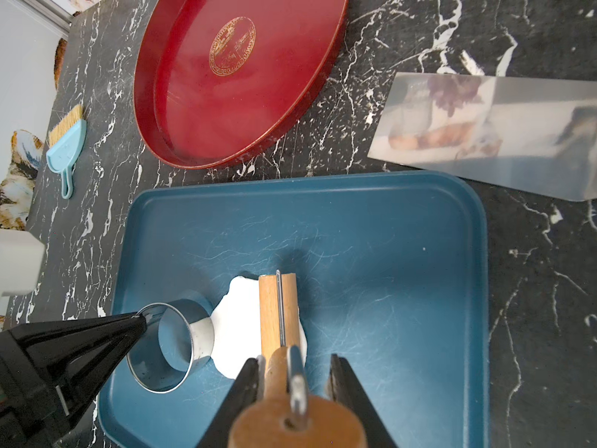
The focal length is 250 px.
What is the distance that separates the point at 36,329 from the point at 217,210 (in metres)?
0.16

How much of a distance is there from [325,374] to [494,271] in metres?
0.14

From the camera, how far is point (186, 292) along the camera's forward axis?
27.3cm

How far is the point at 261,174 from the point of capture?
0.26 m

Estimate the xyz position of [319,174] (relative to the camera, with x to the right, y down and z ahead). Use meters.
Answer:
(0.019, -0.043, 0.233)

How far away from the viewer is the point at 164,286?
290 millimetres

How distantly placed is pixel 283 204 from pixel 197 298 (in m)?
0.13

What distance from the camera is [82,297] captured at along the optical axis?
371mm

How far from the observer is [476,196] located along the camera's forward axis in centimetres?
16.6

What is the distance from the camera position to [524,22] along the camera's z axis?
182 millimetres

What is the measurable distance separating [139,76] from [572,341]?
50.6cm

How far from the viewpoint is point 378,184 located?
0.20 metres

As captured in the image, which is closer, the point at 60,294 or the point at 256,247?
the point at 256,247

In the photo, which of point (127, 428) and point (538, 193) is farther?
point (127, 428)

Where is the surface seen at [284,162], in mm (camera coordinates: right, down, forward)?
(-14, -58, 251)

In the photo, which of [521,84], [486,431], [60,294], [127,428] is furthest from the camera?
[60,294]

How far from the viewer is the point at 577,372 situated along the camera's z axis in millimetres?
140
